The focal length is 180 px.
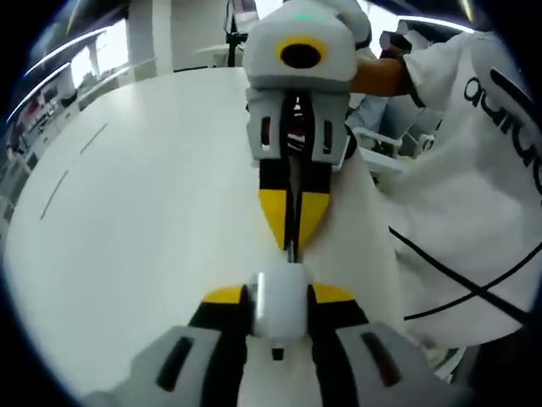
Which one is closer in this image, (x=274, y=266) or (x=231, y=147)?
(x=274, y=266)

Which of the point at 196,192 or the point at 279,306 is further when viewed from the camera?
the point at 196,192

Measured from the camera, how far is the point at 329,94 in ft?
0.387

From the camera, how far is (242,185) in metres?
0.185

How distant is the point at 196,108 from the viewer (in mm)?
293

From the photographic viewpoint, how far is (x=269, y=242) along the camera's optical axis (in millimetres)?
151

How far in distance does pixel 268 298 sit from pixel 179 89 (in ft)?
1.763

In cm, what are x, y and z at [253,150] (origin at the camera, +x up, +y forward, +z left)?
(3.9, 13.0, 1.6)

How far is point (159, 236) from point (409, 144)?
1.703 meters

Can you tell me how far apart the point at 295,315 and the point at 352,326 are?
0.103 ft

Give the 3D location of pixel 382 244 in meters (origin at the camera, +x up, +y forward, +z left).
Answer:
(-0.043, 0.157, -0.111)

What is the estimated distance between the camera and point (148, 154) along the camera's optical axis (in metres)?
0.204

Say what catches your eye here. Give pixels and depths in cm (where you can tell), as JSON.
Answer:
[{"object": "white shirt", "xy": [474, 169]}, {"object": "large white round table", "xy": [135, 236], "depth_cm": 13.5}, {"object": "white charger adapter", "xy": [277, 312], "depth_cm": 8.0}]

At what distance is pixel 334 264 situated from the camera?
0.466 ft

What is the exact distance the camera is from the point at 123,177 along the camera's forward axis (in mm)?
175

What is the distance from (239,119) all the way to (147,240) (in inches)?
8.97

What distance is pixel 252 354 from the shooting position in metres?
0.093

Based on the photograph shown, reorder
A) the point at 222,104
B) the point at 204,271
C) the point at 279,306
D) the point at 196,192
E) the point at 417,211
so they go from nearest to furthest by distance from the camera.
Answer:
1. the point at 279,306
2. the point at 204,271
3. the point at 196,192
4. the point at 417,211
5. the point at 222,104
